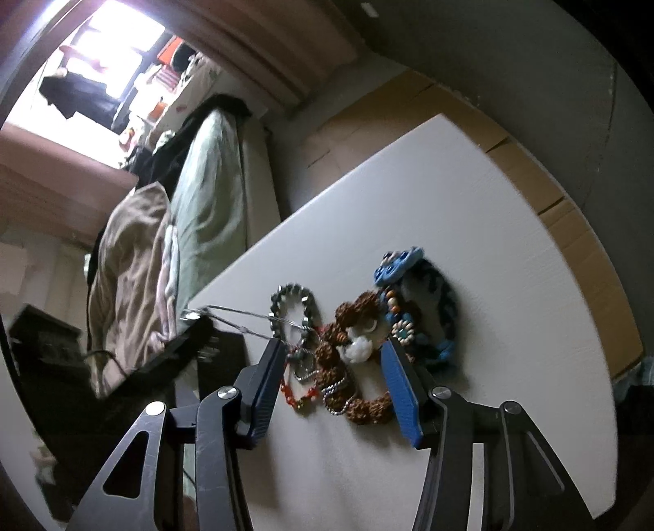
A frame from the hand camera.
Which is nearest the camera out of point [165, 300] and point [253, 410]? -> point [253, 410]
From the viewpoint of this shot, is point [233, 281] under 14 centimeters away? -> no
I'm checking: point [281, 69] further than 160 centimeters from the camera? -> no
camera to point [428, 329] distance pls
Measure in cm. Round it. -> 15 centimeters
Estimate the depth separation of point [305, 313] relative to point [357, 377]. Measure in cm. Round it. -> 4 centimeters
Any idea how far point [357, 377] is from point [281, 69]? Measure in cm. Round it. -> 148 centimeters
